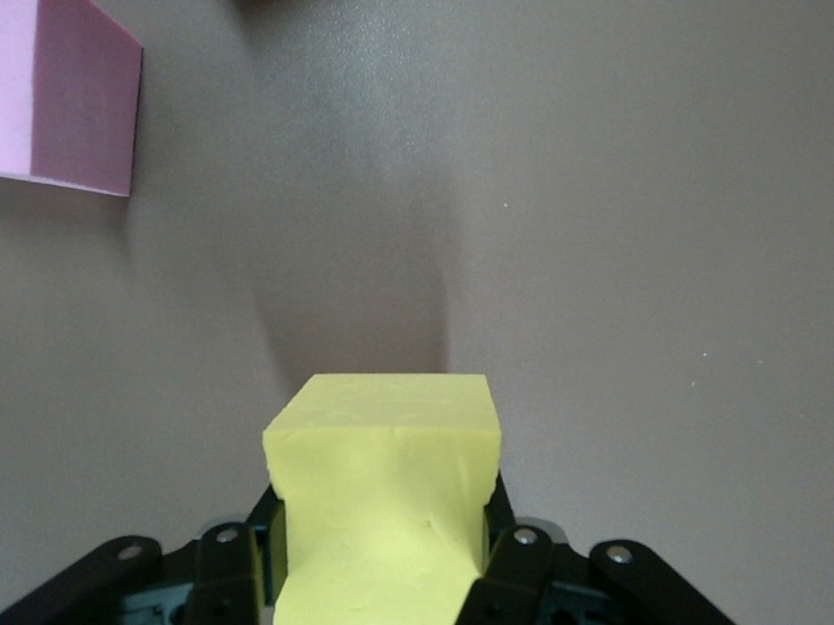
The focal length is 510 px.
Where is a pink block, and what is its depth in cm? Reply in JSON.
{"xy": [71, 64], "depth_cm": 16.0}
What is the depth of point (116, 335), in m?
0.22
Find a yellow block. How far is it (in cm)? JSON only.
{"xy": [383, 461], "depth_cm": 13.0}
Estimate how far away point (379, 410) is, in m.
0.14
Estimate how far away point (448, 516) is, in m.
0.13
